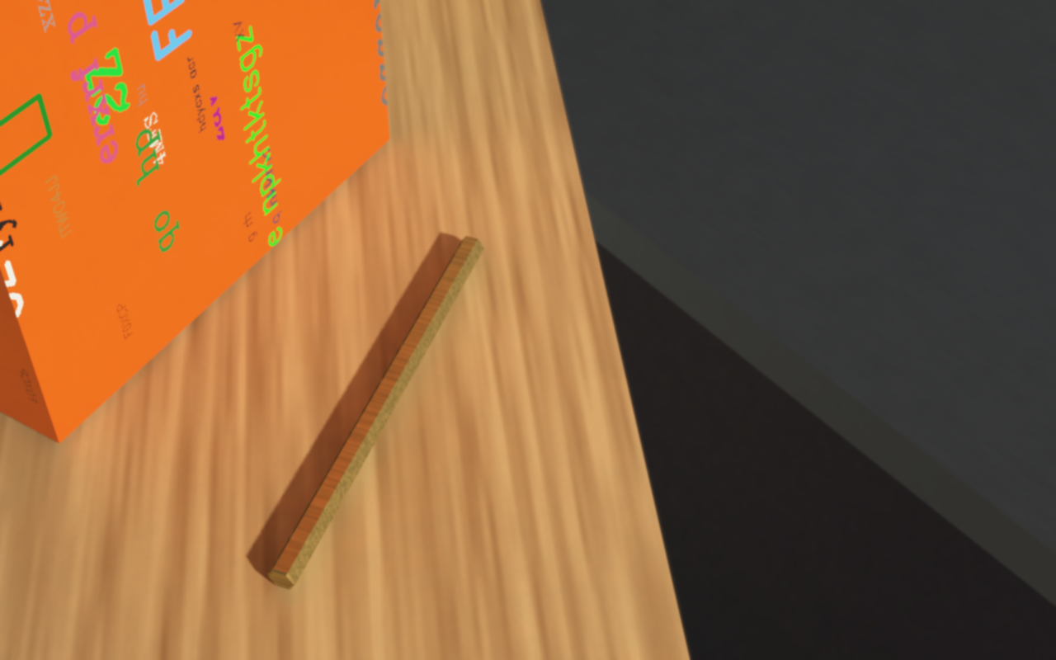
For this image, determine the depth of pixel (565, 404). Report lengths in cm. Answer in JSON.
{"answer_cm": 25.9}

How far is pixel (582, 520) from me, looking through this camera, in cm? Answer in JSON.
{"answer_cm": 24.1}

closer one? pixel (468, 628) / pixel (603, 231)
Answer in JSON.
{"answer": "pixel (468, 628)"}

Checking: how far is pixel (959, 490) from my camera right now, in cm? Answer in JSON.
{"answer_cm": 59.9}

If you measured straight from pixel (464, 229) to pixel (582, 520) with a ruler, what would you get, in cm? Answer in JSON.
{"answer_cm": 7.4}

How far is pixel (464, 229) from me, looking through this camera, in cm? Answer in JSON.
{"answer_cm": 29.1}

